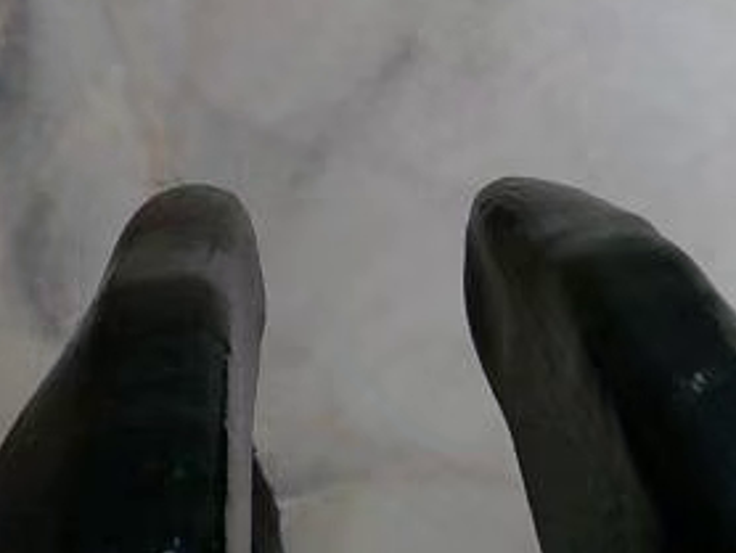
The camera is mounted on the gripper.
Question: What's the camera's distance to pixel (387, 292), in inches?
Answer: 26.0

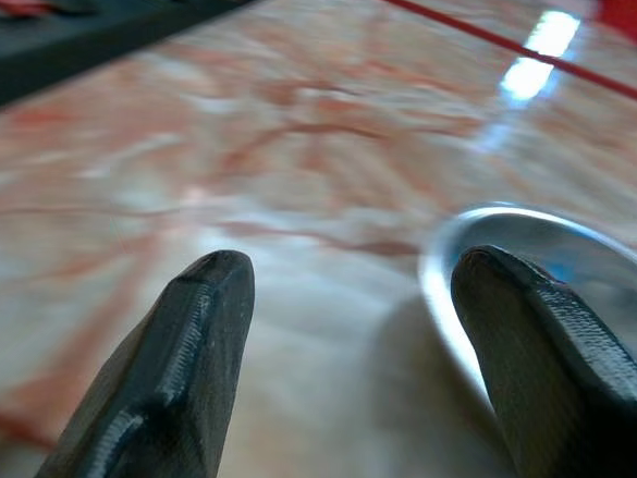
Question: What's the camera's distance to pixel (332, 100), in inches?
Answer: 16.2

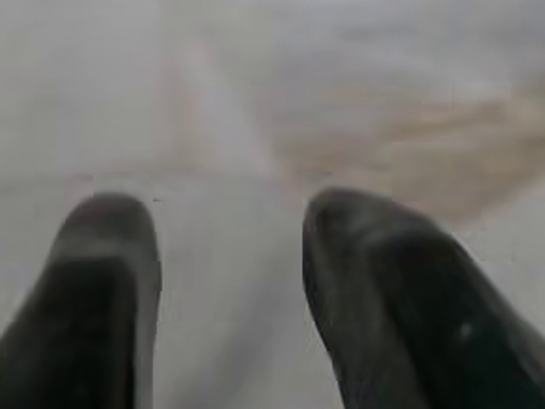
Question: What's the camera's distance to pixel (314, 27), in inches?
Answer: 27.3

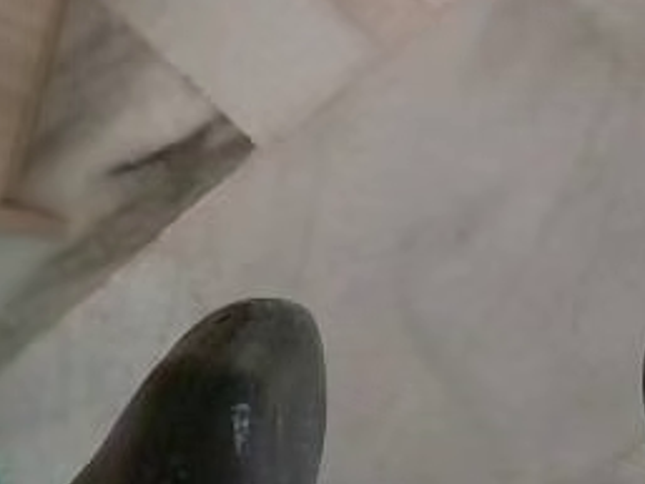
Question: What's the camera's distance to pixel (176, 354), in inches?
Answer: 3.6

